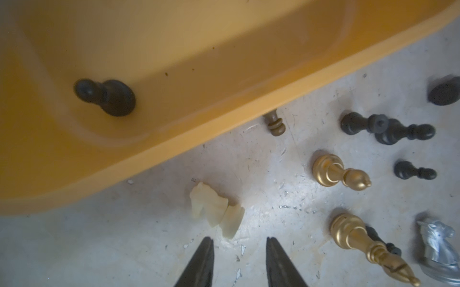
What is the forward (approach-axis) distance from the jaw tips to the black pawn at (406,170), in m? 0.05 m
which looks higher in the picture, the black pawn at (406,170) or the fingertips the black pawn at (406,170)
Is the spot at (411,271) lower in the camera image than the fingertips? yes
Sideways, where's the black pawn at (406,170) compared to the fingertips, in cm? 15 cm to the right
